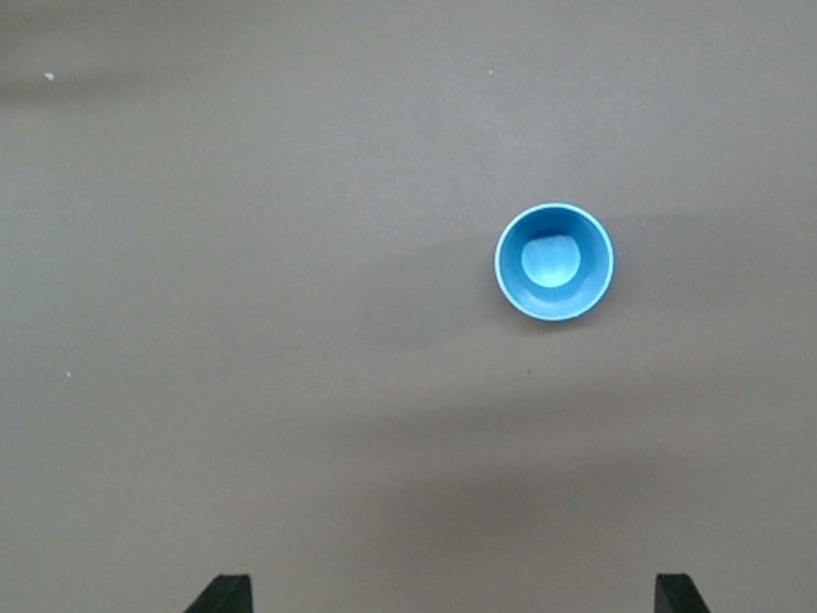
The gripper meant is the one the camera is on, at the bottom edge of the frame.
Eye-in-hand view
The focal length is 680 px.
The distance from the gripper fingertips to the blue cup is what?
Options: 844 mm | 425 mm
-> 425 mm
